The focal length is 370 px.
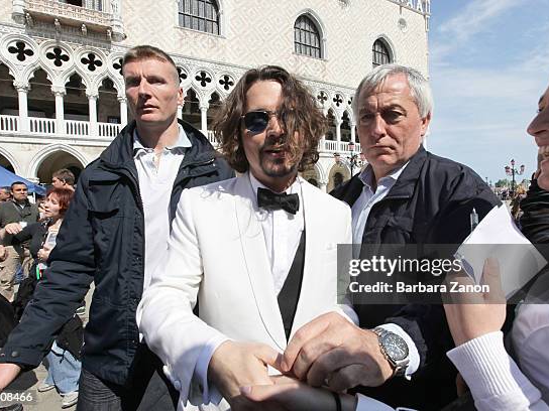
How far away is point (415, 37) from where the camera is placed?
23108mm

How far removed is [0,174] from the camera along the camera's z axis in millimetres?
10364

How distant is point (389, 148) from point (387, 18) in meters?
23.9

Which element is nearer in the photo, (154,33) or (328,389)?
(328,389)

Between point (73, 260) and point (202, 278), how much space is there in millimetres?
760

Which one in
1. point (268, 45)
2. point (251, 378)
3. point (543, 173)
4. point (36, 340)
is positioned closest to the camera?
point (251, 378)

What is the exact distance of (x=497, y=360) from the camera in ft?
2.37

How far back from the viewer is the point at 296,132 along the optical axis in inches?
46.1

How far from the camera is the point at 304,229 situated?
3.73 feet

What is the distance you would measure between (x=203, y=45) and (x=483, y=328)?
16942 millimetres

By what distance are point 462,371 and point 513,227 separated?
0.33 metres

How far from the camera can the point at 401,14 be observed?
22.2 meters

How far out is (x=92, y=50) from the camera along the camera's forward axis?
532 inches

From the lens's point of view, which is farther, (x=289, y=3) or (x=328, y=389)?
(x=289, y=3)

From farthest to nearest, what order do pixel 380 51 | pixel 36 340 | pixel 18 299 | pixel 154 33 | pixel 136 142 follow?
pixel 380 51, pixel 154 33, pixel 18 299, pixel 136 142, pixel 36 340

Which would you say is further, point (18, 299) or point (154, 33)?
point (154, 33)

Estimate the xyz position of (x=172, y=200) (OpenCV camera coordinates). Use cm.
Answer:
(-42, -2, 151)

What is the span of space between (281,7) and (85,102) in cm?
1001

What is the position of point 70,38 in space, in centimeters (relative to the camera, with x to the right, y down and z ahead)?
(-728, -596, 1319)

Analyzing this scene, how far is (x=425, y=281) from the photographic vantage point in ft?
3.36

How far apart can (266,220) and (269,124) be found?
302 mm

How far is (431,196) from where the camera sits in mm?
1158

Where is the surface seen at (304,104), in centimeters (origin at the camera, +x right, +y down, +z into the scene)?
(10, -34, 122)
